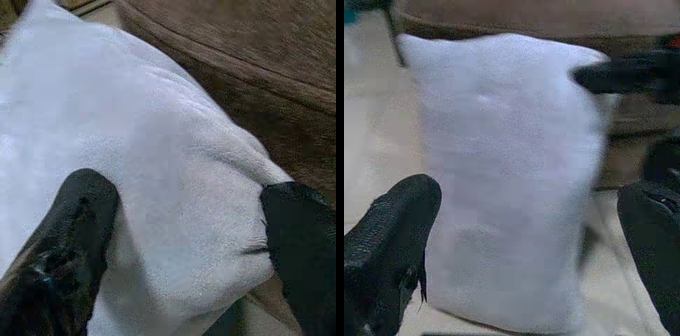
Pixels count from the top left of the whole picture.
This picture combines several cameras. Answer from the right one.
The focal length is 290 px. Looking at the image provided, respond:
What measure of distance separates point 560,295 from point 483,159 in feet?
0.73

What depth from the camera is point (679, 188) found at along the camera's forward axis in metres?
0.31

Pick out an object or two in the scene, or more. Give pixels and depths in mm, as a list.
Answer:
- pillow (506,175): 322 mm

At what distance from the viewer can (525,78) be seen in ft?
1.01

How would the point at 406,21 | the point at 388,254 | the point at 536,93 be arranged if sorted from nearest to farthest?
the point at 388,254 < the point at 536,93 < the point at 406,21

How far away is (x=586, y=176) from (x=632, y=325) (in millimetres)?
302

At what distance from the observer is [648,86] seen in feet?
0.84

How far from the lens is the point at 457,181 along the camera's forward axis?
13.30 inches

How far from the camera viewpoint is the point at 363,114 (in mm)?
893

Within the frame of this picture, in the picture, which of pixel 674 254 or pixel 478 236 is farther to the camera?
pixel 478 236

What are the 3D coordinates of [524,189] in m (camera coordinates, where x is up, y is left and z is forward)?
(-0.024, -0.014, 0.324)

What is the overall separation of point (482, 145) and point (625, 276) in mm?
389

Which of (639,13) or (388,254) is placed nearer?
(388,254)

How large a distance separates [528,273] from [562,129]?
0.19 meters

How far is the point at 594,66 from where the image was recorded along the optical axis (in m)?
0.29

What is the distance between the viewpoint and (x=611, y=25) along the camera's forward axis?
1.144 ft

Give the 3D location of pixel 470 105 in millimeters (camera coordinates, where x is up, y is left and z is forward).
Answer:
(70, 45, 319)

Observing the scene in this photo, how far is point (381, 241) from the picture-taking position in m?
0.06
